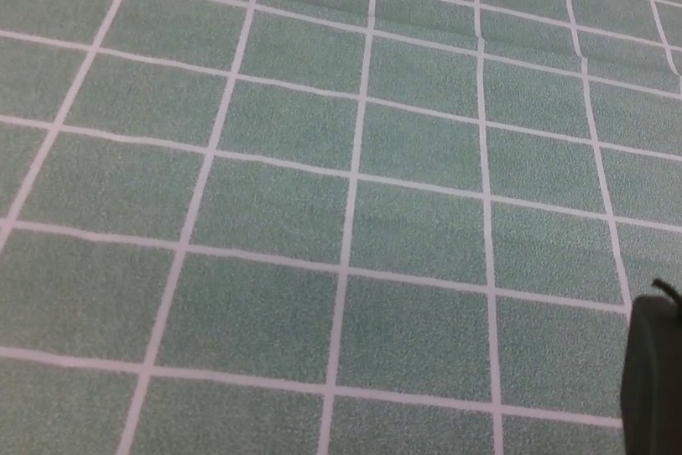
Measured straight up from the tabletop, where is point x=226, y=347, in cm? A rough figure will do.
Its height is 0 centimetres.

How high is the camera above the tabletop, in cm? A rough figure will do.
It's 19 centimetres up.

